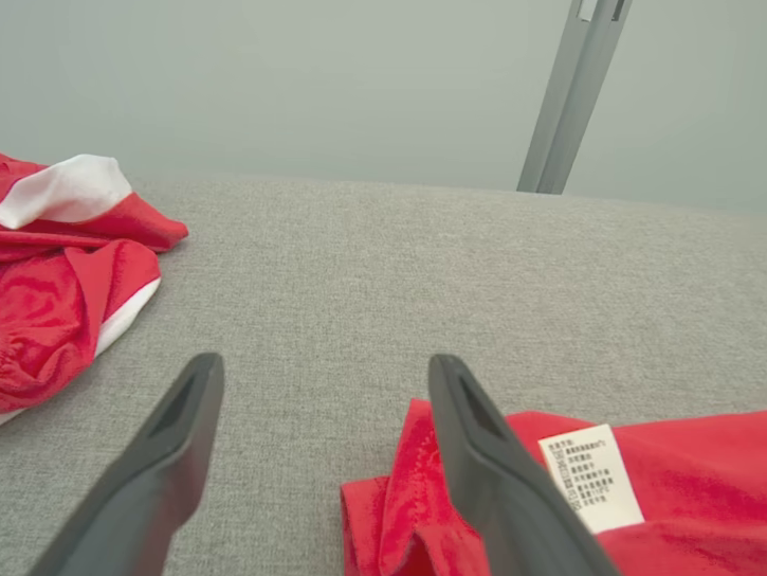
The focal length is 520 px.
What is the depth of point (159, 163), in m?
0.703
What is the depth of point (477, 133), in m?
0.686
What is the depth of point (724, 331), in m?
0.265
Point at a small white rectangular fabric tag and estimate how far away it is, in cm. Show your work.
Position in the image: (580, 452)
Endpoints: (574, 432), (608, 528)
Size in pixels = √((608 - 574)² + (528 - 432)²) = 102 px
Physical size ≈ 3.0 cm
Distance from the camera = focal length · physical size / size in pixels = 520 · 3.0 / 102 = 15.3 cm
